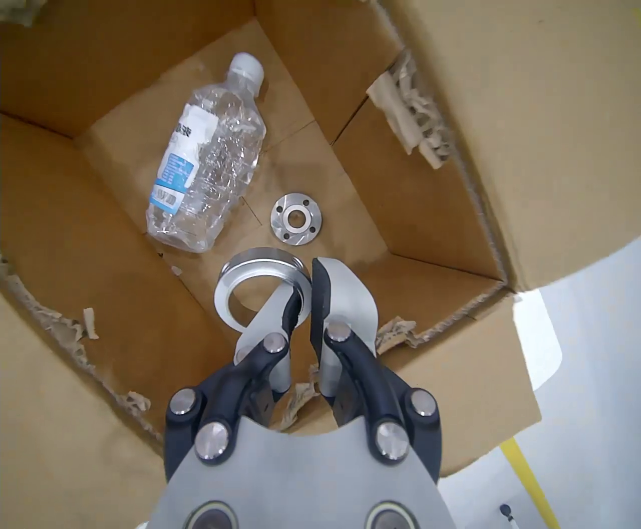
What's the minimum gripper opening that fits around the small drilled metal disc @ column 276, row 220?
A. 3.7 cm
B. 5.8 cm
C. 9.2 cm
B
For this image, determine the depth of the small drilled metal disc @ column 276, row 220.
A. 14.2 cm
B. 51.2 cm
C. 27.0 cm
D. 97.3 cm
C
